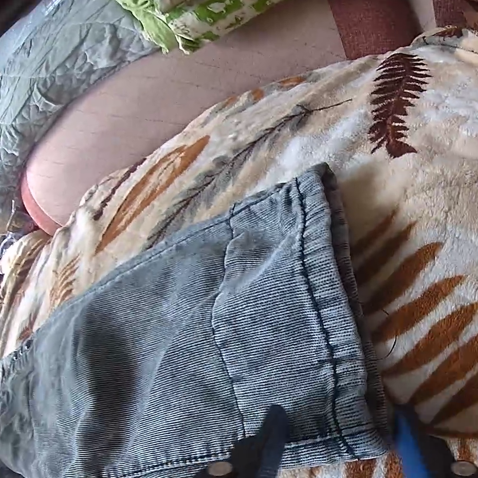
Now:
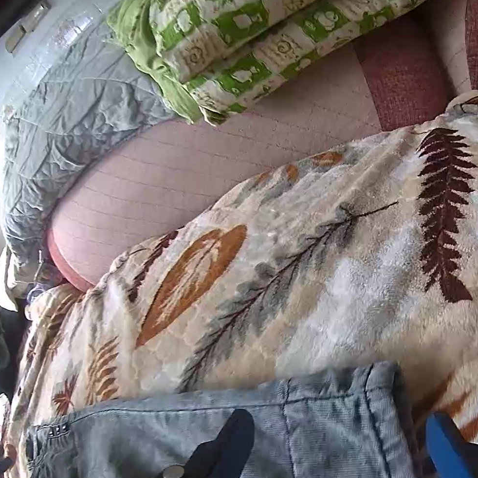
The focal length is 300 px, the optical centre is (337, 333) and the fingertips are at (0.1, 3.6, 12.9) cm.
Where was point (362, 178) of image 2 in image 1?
[321, 86]
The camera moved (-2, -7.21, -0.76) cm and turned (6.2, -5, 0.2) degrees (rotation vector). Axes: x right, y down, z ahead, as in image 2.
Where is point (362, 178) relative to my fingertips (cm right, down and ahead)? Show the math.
Match in image 1: (321, 86)
Lens distortion: too large to triangulate
Depth ≈ 25.4 cm
Right of the camera ≈ 2.4 cm
Down from the camera ≈ -14.6 cm
Offset = (right, down, depth) - fingertips = (2.4, -14.6, 25.4) - (0.1, 3.6, 12.9) = (2.3, -18.2, 12.5) cm
Between the fingers? no
